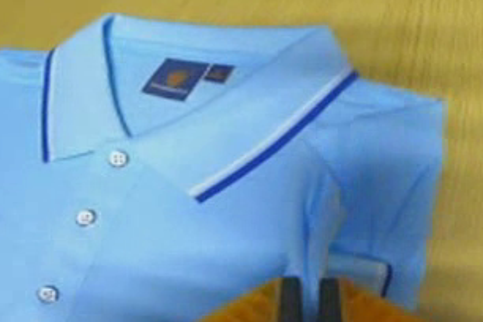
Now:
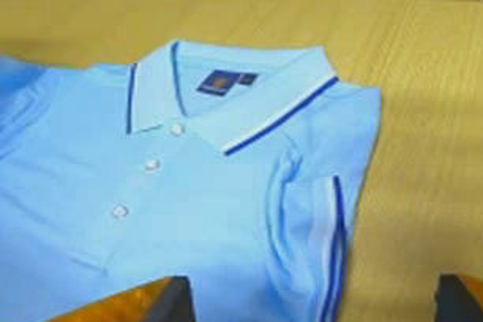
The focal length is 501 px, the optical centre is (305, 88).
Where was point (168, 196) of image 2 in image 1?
[116, 270]
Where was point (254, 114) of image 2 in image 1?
[236, 134]
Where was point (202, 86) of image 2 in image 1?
[151, 84]
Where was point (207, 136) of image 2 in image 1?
[166, 170]
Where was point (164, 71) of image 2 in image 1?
[94, 62]
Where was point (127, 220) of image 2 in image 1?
[59, 307]
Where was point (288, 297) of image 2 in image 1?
out of view
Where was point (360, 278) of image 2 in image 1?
out of view
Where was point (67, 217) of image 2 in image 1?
out of view
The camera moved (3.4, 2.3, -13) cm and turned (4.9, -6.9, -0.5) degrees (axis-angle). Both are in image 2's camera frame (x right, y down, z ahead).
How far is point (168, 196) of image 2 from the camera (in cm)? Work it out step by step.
In image 1: (116, 270)
Lens distortion: too large to triangulate
Depth ≈ 32.5 cm
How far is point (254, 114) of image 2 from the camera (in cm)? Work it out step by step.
In image 1: (236, 134)
Lens distortion: too large to triangulate
Depth ≈ 36.8 cm
